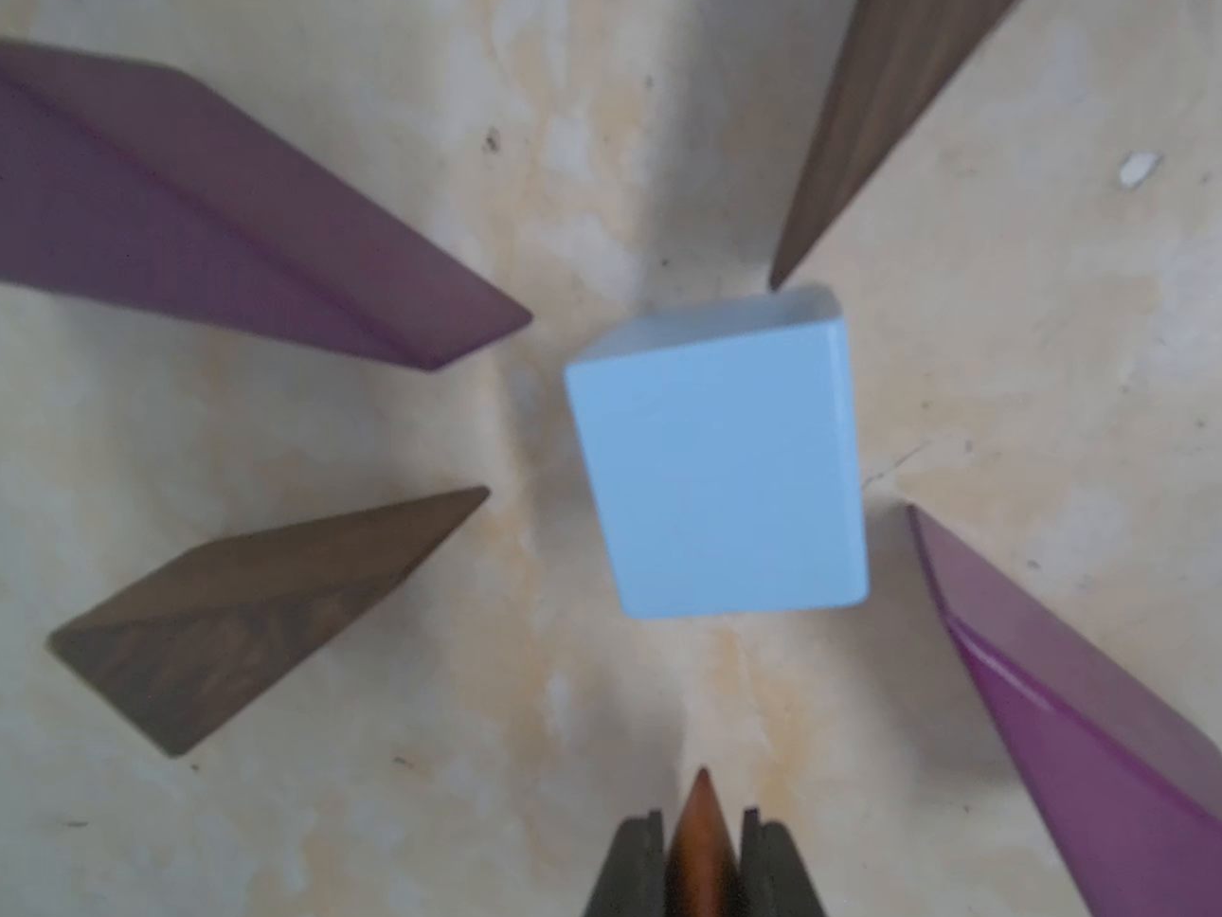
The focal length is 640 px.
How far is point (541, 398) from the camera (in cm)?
9.7
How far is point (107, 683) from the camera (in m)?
0.09
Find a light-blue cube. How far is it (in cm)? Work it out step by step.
Position in the image: (709, 394)
Edge pixels: (587, 467), (855, 443)
Span in the image = sqrt((855 - 587)**2 + (467 - 443)**2) = 269 px
True span ~ 2.8 cm
Distance from the camera = focal length * true span / span in the image = 640 * 2.8 / 269 = 6.7 cm
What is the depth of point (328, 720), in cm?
13.1
